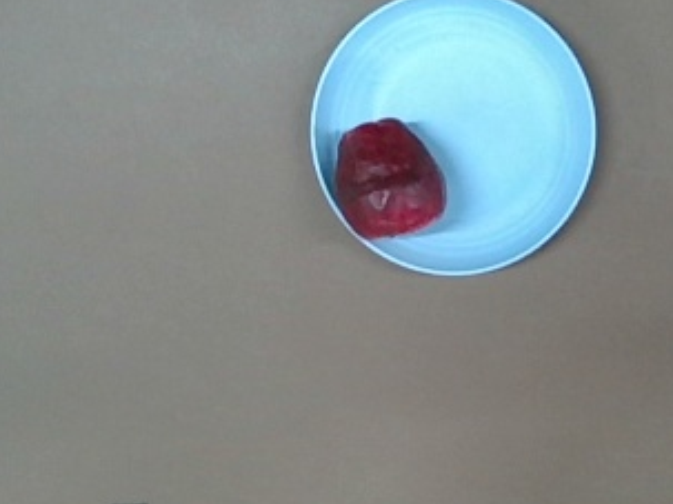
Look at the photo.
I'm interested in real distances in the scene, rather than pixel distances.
- What distance is there between the spot at pixel (158, 49) and the spot at pixel (660, 500)?
- Just about 50.2 cm.
- What's the camera depth reading for the spot at pixel (660, 500)?
- I'd estimate 62.5 cm.
- What's the depth of the spot at pixel (287, 234) in this frame?
- The camera is 65.2 cm from the spot at pixel (287, 234).
- distance from the spot at pixel (225, 238) to the spot at pixel (503, 89)?
- approx 23.4 cm
